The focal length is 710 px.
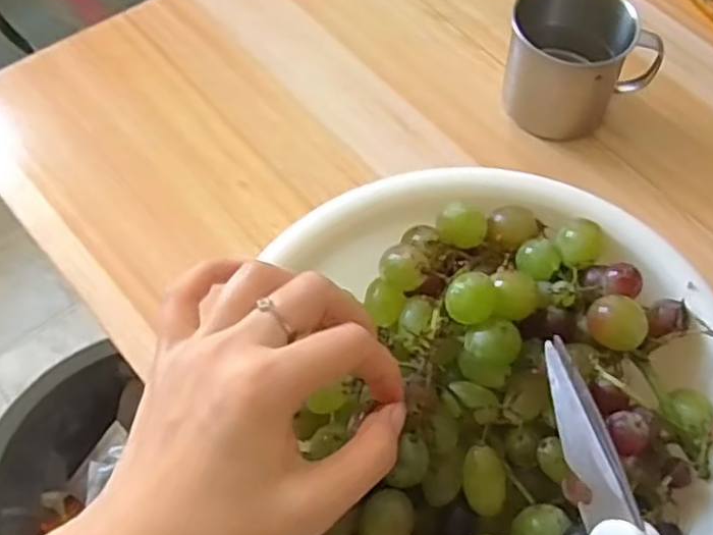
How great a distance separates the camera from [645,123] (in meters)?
0.440

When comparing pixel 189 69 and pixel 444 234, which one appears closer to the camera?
pixel 444 234

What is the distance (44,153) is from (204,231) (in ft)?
0.357

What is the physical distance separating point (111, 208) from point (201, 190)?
0.164 feet

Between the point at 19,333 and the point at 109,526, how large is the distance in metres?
0.826

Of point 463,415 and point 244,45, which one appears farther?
point 244,45

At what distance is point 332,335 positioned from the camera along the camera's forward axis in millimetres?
253

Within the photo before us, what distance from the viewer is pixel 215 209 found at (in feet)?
1.391

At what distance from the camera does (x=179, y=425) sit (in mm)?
243

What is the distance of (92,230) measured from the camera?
0.418 m

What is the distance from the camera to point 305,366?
244 millimetres

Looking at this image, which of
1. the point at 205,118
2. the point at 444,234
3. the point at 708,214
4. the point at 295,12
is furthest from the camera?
the point at 295,12

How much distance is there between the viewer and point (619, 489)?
8.81 inches

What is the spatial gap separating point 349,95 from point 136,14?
158 millimetres

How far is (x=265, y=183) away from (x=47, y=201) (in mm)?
120

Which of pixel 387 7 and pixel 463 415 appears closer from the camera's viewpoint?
pixel 463 415

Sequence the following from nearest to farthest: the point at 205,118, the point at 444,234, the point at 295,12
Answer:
the point at 444,234 → the point at 205,118 → the point at 295,12

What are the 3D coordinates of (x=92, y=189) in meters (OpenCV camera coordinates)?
(-0.149, -0.045, 0.433)

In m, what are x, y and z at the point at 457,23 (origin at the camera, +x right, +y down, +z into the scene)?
(0.073, -0.171, 0.496)

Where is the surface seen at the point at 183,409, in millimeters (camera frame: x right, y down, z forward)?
(-56, 47, 244)

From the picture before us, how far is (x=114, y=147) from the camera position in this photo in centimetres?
44.7

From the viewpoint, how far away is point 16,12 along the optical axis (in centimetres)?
90.6

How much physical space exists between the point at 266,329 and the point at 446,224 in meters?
0.110
